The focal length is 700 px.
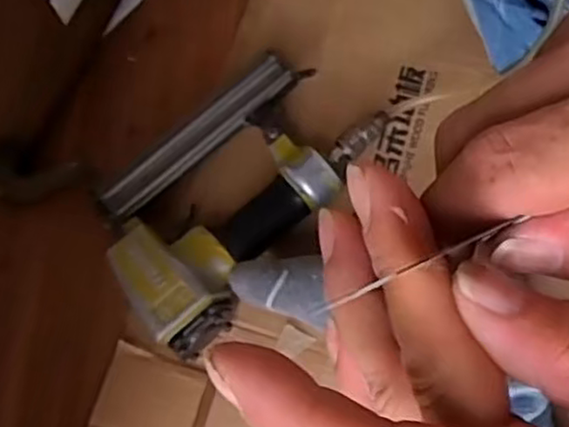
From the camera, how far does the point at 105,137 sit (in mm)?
699

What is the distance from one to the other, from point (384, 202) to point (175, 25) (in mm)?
573

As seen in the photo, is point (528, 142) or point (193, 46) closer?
point (528, 142)

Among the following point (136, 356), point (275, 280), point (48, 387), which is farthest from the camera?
point (48, 387)

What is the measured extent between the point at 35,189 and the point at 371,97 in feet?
1.063

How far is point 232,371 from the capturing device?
15.8cm

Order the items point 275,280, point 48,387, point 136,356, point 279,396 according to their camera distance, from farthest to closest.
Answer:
point 48,387 → point 136,356 → point 275,280 → point 279,396

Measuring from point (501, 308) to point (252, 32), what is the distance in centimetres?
55.6

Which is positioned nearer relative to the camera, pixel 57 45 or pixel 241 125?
pixel 241 125

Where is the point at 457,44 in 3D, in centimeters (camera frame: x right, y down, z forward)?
(16.2, -15.9, 65.2)

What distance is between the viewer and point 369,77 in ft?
2.134

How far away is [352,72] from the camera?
0.654 meters

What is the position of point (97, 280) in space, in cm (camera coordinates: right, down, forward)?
(-18.4, 6.5, 68.7)

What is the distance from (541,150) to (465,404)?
62 millimetres

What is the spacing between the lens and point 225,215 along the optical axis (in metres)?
0.608

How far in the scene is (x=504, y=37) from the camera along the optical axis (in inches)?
20.96

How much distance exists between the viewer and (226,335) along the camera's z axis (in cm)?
60.3

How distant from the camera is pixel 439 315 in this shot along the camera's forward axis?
0.168 metres

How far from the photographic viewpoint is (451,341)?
166 mm

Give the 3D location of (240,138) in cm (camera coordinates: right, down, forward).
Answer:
(-3.9, -6.7, 62.1)

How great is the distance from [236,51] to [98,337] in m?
0.308

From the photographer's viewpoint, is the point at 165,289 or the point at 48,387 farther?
the point at 48,387

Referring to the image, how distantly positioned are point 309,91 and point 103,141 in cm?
21.6
